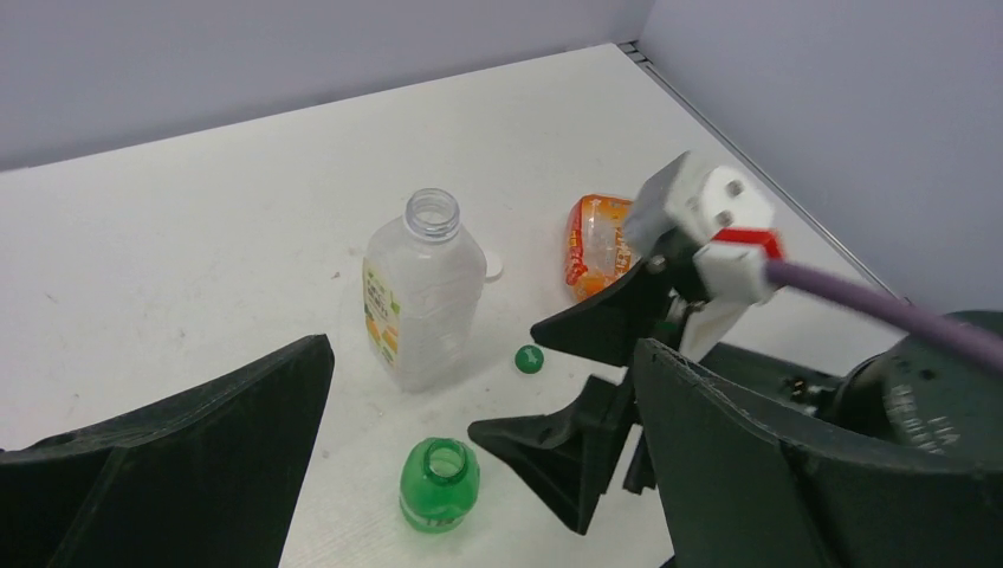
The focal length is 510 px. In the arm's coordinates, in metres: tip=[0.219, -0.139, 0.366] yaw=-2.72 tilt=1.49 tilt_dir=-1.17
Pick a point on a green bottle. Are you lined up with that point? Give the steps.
Green bottle: at (440, 476)
Going straight down, the gripper lands at: (421, 518)
Offset right in the image ≈ 0.008 m
Offset up in the image ≈ 0.018 m
Image right, in the arm's axes = (cos(yaw), sin(yaw)) = (cos(-2.72), sin(-2.72)) = (-0.912, -0.409)
Image up, in the arm's axes = (-sin(yaw), cos(yaw)) = (0.409, -0.912)
Move = offset right · image right + offset up · image up = 0.008 · (-0.912, -0.409) + 0.018 · (0.409, -0.912) = (0.000, -0.020) m
New position = tip + move = (0.219, -0.139) + (0.000, -0.020) = (0.219, -0.159) m
Length of the move = √(0.000² + (-0.020)²) = 0.02000 m
Lined up (within 0.02 m)? 0.02000 ≥ 0.02, so no
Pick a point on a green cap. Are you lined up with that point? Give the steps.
Green cap: at (531, 367)
Going straight down, the gripper lands at: (421, 518)
Offset right in the image ≈ 0.106 m
Offset up in the image ≈ 0.171 m
Image right, in the arm's axes = (cos(yaw), sin(yaw)) = (cos(-2.72), sin(-2.72)) = (-0.912, -0.409)
Image up, in the arm's axes = (-sin(yaw), cos(yaw)) = (0.409, -0.912)
Move = offset right · image right + offset up · image up = 0.106 · (-0.912, -0.409) + 0.171 · (0.409, -0.912) = (-0.027, -0.199) m
New position = tip + move = (0.219, -0.139) + (-0.027, -0.199) = (0.192, -0.338) m
Length of the move = √((-0.027)² + (-0.199)²) = 0.201 m
Lined up (within 0.02 m)? 0.201 ≥ 0.02, so no
